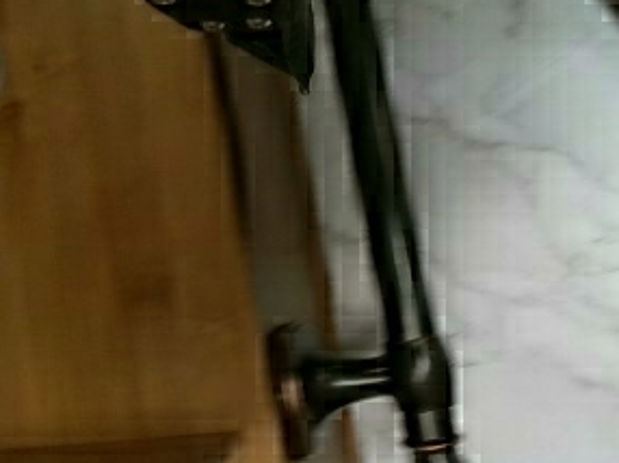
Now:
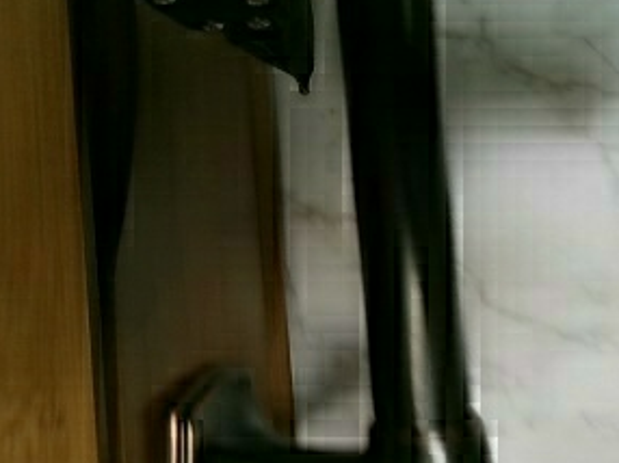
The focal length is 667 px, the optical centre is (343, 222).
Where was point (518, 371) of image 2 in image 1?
[482, 326]
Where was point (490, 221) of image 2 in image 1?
[455, 231]
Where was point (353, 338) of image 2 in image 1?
[374, 315]
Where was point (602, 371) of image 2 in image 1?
[536, 321]
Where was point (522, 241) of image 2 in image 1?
[477, 242]
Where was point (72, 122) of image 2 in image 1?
[232, 193]
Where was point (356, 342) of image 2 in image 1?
[376, 318]
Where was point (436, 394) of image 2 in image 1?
[417, 321]
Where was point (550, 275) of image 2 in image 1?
[497, 263]
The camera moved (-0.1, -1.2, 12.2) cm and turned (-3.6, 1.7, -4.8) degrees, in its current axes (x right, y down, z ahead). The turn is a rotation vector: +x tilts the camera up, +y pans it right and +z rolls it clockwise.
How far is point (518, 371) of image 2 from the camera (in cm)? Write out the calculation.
Same point in image 1: (482, 326)
Lens distortion: small
Without the rotation = (482, 326) rotated by (3.6, -1.7, 4.8) degrees = (453, 293)
Shift in y = 293 - 371 = -78 px
Pixels from centre = 293 - 222 = 71 px
Depth = (focal length * move down - pixels from centre * move ahead) / shift = (667 * (-1.2) - 71 * 12.2) / (-78) = (-800.4 - 866.2) / (-78) = -1666.6 / (-78) = 21.4 cm
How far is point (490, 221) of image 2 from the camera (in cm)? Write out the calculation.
Same point in image 1: (455, 231)
Lens distortion: small
Without the rotation = (455, 231) rotated by (3.6, -1.7, 4.8) degrees = (435, 198)
Shift in x = 435 - 490 = -55 px
Pixels from centre = 435 - 343 = 92 px
Depth = (focal length * move right - pixels from centre * move ahead) / shift = (667 * (-0.1) - 92 * 12.2) / (-55) = (-66.7 - 1122.4) / (-55) = -1189.1 / (-55) = 21.6 cm
